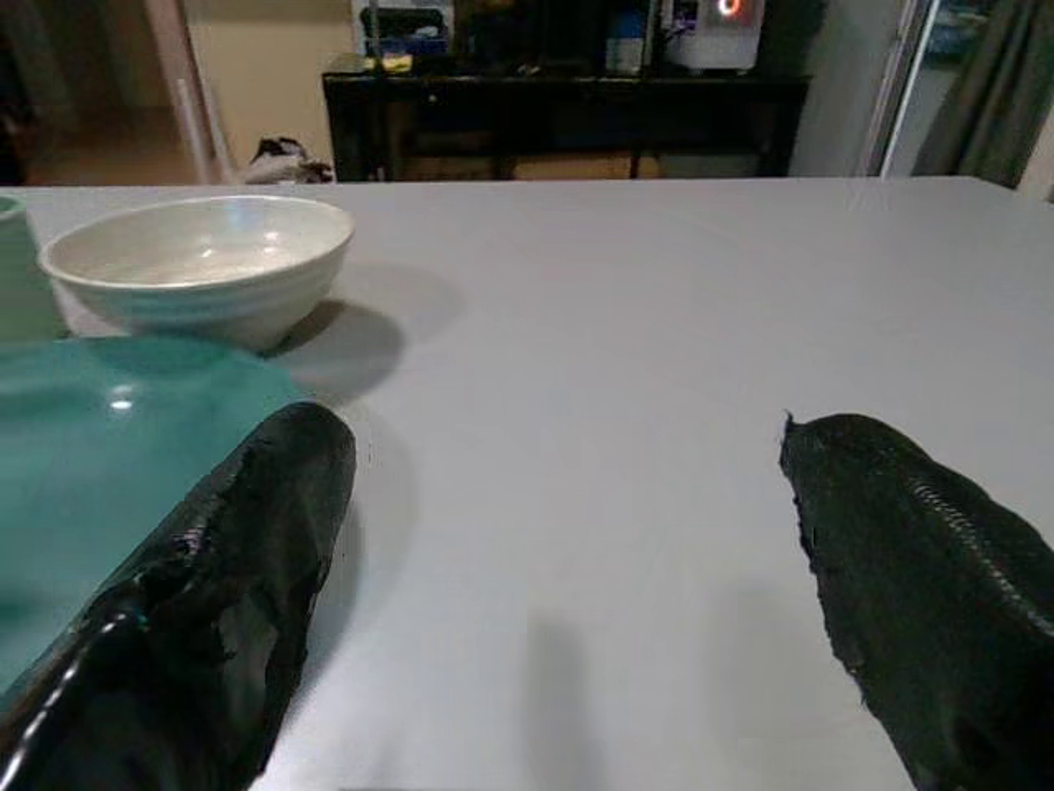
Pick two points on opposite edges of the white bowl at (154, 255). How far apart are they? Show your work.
Real span ≈ 14.6 cm
Endpoints: (53, 241), (330, 282)
Span in the image = √((330 - 53)² + (282 - 241)²) = 280 px
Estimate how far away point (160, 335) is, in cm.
32.2
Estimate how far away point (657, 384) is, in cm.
35.4
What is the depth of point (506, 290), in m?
0.458
